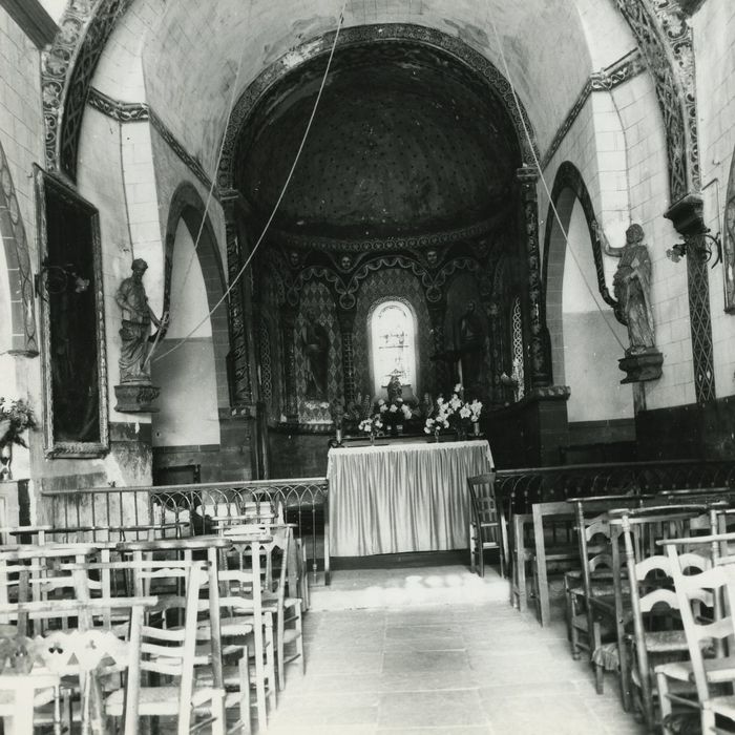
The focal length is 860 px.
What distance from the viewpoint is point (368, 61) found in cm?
1332

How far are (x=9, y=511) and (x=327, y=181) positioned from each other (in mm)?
10338

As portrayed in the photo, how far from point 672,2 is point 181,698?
7.57 m

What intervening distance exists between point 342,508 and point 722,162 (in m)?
4.61

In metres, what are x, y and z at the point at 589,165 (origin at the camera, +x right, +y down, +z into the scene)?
(2.48, -2.25, 9.63)

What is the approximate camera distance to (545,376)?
39.0 feet

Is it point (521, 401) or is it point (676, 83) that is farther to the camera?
point (521, 401)

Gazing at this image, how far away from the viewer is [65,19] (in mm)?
8031

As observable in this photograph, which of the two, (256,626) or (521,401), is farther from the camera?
(521,401)

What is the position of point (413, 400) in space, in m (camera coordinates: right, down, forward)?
(0.82, 0.60, 15.58)

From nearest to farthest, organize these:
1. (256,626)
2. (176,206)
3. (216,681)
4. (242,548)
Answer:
(216,681)
(256,626)
(242,548)
(176,206)

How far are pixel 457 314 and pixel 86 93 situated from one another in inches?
348

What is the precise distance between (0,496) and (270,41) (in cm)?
806

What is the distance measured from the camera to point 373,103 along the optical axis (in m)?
14.7

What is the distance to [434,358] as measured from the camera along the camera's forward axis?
52.1 ft

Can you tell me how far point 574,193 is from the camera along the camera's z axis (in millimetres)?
10578

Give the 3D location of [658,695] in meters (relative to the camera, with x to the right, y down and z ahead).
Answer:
(1.17, 1.32, 3.46)

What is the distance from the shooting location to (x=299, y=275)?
1577 cm

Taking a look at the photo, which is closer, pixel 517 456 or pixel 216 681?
pixel 216 681

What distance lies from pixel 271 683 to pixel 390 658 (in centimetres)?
106

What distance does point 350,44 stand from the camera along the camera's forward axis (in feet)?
42.2

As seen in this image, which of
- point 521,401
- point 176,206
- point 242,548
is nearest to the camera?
point 242,548

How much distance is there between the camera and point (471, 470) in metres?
8.54
